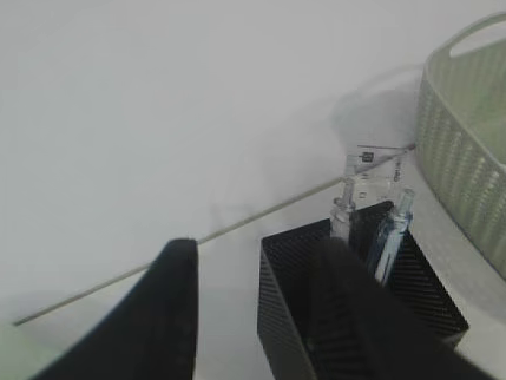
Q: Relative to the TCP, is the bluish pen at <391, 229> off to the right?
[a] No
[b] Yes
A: b
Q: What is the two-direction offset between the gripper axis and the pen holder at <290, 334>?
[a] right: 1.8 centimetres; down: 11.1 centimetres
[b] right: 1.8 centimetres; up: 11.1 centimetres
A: a
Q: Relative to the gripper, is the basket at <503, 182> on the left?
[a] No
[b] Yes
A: a
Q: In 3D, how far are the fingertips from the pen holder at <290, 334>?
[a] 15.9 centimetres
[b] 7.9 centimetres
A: a
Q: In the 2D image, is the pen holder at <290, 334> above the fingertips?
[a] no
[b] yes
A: a
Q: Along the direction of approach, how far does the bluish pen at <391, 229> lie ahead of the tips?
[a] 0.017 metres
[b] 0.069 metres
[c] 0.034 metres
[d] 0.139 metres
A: d
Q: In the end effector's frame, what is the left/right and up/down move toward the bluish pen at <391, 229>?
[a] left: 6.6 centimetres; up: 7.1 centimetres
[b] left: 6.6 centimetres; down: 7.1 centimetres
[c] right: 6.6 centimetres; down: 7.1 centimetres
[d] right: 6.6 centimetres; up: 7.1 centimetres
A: c
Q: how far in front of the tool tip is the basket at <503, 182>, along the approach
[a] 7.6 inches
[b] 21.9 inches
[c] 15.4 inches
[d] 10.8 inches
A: a
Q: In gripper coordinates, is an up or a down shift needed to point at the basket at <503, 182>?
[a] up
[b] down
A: b
